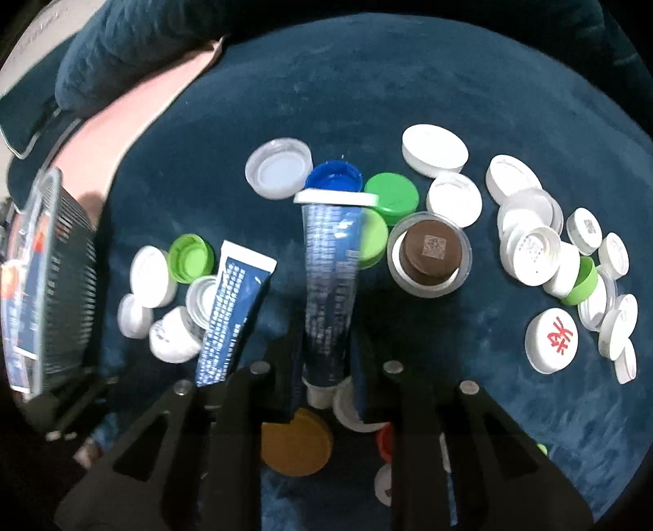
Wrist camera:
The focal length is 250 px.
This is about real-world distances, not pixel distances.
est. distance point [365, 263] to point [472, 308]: 2.4 inches
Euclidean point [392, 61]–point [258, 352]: 11.0 inches
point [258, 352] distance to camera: 5.1 inches
